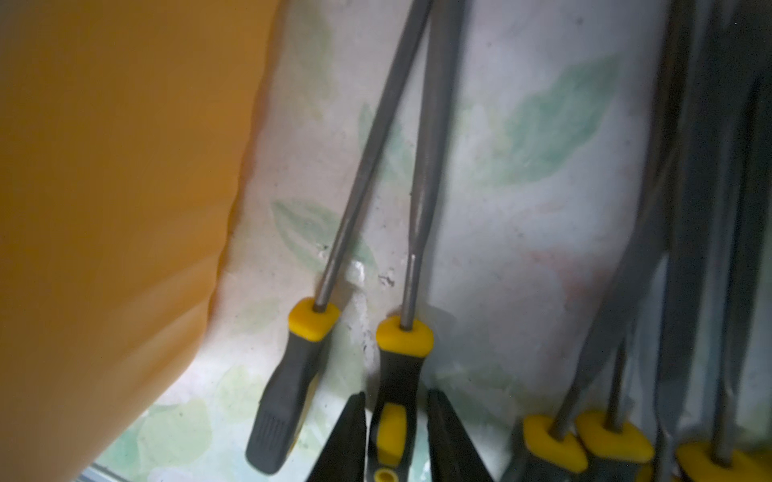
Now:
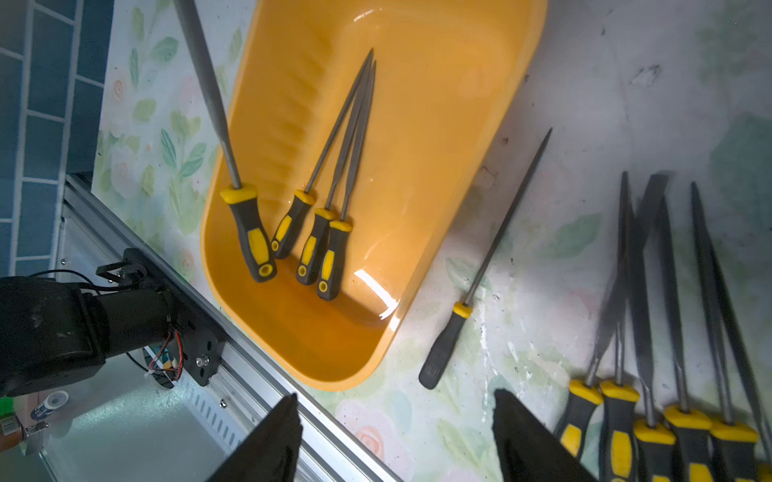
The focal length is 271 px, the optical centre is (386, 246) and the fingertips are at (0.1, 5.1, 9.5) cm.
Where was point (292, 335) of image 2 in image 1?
out of view
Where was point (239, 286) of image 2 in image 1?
out of view
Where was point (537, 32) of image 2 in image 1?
out of view
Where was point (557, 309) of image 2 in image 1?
[506, 296]
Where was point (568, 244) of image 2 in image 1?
[536, 147]
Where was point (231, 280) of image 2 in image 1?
out of view
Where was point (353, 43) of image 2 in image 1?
out of view
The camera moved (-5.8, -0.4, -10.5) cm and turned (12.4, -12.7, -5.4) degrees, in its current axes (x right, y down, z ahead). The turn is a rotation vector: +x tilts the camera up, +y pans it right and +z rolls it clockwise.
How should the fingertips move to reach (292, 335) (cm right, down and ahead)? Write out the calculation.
Match in image 1: out of view, so can't triangulate
Depth ≈ 19.2 cm
Right of the camera ≈ -6.7 cm
Down from the camera ≈ 5.9 cm
From the fingertips = (right, down, depth) - fingertips = (-6.7, 5.9, 19.2) - (0.1, 5.1, 9.5) = (-6.8, 0.8, 9.7) cm
Would closing now pinch that exact spot? no
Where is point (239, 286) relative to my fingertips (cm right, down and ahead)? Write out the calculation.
Match in image 1: out of view, so can't triangulate
Depth ≈ 20.6 cm
Right of the camera = (x - centre x) × depth / focal length = (239 - 386) × 20.6 / 271 = -11.2 cm
Down from the camera = (y - centre y) × depth / focal length = (286 - 246) × 20.6 / 271 = 3.0 cm
From the fingertips = (right, down, depth) - fingertips = (-11.2, 3.0, 20.6) - (0.1, 5.1, 9.5) = (-11.3, -2.1, 11.1) cm
Would closing now pinch that exact spot? no
